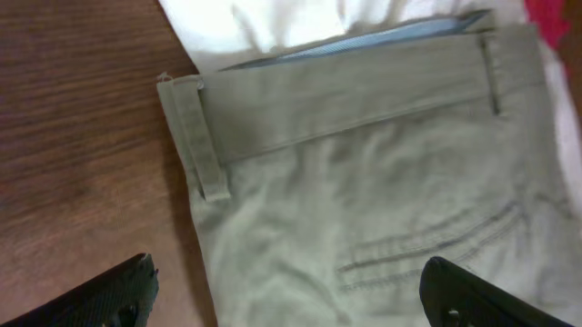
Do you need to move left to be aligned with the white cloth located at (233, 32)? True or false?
true
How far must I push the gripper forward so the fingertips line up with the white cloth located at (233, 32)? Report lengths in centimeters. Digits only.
7.4
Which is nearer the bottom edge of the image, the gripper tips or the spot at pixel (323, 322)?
the spot at pixel (323, 322)
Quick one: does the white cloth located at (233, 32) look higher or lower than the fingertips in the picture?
higher
